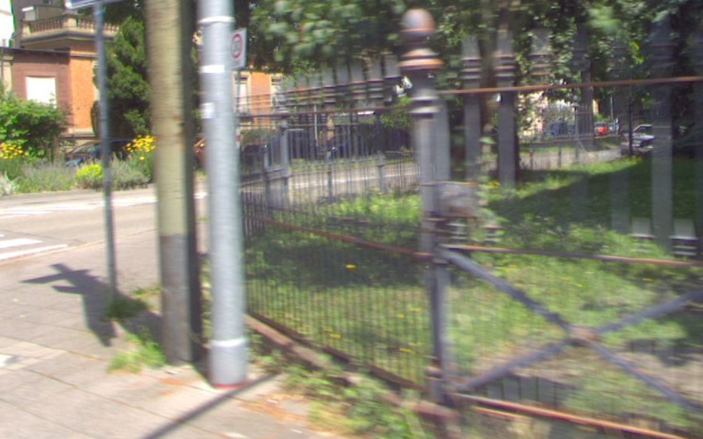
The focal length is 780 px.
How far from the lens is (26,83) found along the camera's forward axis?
33.8 metres

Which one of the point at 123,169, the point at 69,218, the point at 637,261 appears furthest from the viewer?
the point at 123,169

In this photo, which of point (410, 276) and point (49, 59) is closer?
point (410, 276)

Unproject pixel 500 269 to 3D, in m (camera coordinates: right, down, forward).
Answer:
(1.03, 0.33, 5.33)

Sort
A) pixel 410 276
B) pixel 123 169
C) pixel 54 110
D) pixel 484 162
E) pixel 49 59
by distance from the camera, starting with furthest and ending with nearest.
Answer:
pixel 49 59, pixel 54 110, pixel 123 169, pixel 410 276, pixel 484 162

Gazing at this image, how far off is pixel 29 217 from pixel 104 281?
7678 mm

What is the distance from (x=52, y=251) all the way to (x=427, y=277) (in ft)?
22.3

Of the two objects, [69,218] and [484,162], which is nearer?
[484,162]

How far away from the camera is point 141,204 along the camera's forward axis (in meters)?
16.4

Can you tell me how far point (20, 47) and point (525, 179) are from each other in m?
32.3

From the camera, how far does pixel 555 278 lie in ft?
17.9

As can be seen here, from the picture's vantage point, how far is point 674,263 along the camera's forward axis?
610 cm

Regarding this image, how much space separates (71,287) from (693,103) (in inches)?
578

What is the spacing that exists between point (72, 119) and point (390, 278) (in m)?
33.1

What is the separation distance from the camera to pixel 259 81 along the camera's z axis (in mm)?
4341

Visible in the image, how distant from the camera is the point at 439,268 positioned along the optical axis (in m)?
5.69

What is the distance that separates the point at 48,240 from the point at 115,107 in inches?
971

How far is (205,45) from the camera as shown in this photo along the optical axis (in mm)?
3925

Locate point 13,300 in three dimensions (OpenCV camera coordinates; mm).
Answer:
(-2852, 650, 6878)

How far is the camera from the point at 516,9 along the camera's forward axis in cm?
549

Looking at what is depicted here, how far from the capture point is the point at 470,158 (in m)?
5.32

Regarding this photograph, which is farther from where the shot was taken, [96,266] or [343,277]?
[96,266]

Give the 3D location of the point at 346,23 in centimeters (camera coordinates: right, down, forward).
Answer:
(-3, -117, 475)
